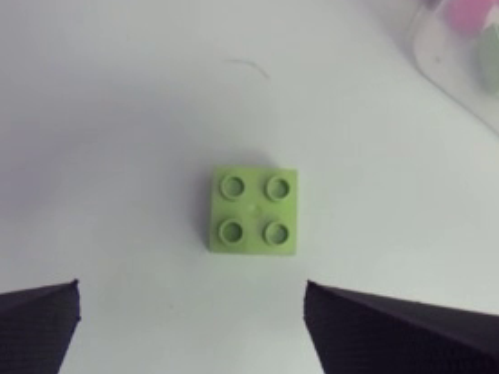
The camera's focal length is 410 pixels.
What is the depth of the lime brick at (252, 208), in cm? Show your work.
Real size ≈ 3.1 cm
Edges: (251, 253), (254, 166)
Apparent size = sqrt((254 - 251)^2 + (253 - 166)^2) = 87 px
Depth = focal length * real size / apparent size = 410 * 3.1 / 87 = 14.6 cm
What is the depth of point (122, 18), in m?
0.179
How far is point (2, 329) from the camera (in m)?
0.069
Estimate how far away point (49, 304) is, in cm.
9.1
